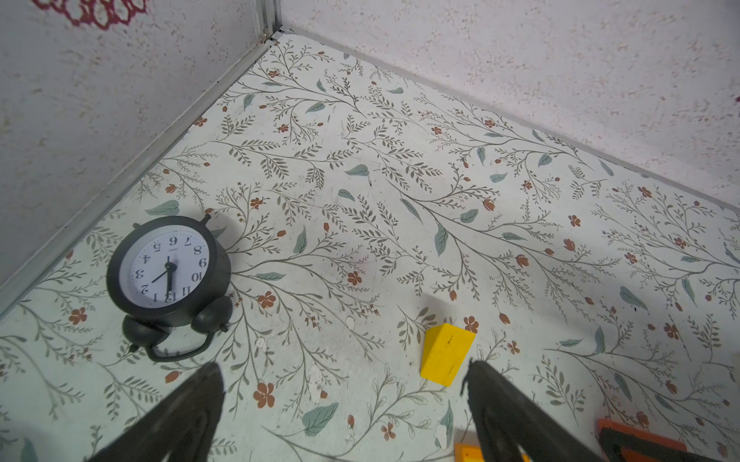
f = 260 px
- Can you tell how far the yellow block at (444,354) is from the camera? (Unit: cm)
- 23.3 centimetres, roughly.
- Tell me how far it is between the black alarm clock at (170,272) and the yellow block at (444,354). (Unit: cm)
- The distance is about 25.2 centimetres.
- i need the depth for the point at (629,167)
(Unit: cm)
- Depth: 41.1 centimetres.
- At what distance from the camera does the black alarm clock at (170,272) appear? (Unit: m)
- Roughly 0.228 metres from the viewpoint.
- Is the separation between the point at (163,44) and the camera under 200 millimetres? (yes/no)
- No
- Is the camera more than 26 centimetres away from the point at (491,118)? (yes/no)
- Yes
